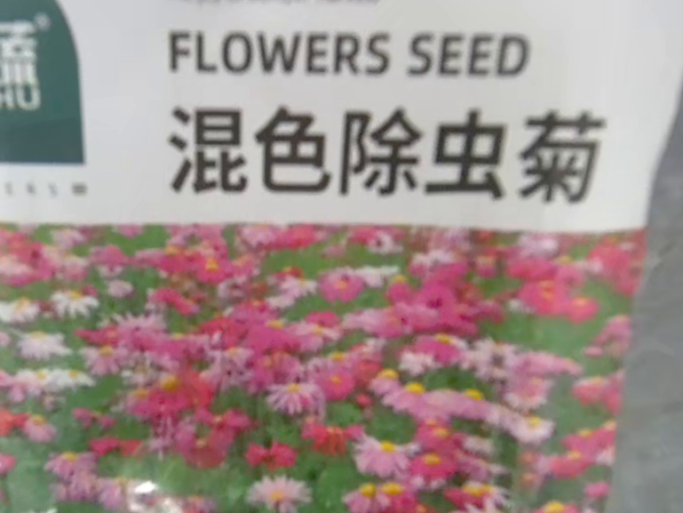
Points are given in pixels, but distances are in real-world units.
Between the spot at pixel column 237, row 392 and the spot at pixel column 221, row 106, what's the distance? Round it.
4 cm.
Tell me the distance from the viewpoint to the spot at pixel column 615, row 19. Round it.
8 cm.
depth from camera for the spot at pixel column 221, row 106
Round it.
7 cm.
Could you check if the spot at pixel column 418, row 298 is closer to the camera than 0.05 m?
No.
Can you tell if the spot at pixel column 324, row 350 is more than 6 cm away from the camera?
Yes.
